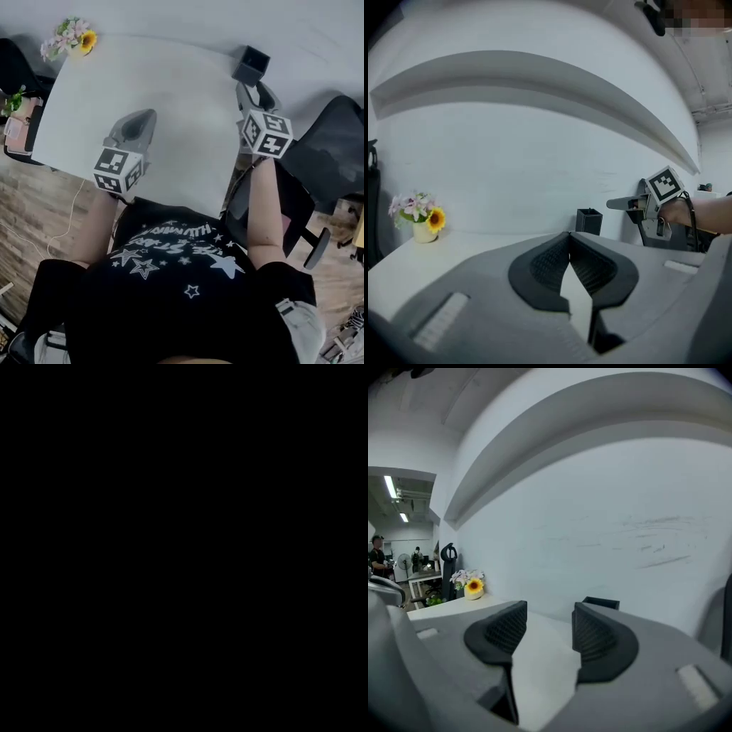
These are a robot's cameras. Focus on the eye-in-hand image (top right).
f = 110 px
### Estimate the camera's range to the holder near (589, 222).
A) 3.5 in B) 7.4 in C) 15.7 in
C

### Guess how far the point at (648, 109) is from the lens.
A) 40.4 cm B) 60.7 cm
A

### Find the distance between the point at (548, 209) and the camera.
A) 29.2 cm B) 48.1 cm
B

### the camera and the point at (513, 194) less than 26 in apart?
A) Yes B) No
A

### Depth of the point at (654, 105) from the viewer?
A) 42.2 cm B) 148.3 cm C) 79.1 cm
A

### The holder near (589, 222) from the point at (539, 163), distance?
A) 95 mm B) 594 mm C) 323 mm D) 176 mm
C

